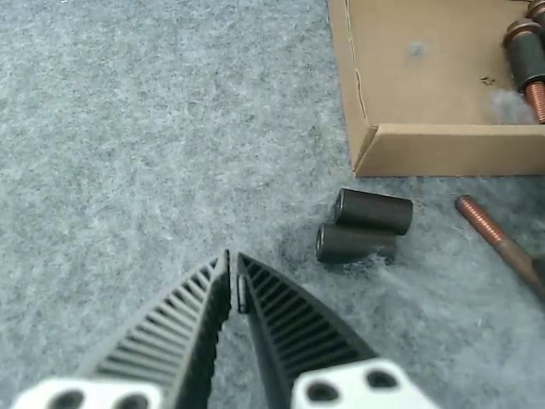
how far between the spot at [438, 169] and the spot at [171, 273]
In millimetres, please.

around 140 millimetres

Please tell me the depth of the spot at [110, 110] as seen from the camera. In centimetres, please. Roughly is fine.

around 21 centimetres

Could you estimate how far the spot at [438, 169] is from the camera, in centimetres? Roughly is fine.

around 19 centimetres

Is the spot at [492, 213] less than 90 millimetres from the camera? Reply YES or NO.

NO

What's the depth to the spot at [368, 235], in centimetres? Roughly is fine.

around 17 centimetres

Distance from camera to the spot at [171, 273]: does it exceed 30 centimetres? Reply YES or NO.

NO

